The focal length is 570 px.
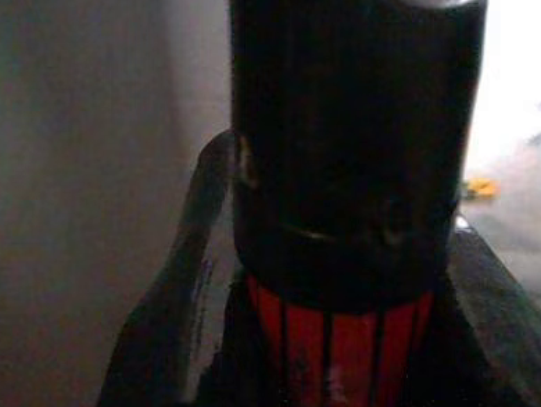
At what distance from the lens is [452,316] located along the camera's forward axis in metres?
0.064

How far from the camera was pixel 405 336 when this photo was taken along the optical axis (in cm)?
6.3

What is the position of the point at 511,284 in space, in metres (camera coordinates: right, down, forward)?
(0.030, 0.010, 0.070)

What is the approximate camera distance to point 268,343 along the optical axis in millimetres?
65

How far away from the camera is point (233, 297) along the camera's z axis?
63 millimetres

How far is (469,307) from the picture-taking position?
63 millimetres

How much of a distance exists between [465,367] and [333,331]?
1.5cm

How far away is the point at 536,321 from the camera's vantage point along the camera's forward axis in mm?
65

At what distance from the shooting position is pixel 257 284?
0.063 metres

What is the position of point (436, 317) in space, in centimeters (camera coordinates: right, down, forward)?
(1.9, 1.3, 6.6)

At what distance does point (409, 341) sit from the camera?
0.211ft

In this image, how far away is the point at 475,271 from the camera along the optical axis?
0.223 feet

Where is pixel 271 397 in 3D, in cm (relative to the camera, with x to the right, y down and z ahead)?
(0.0, 2.3, 6.9)
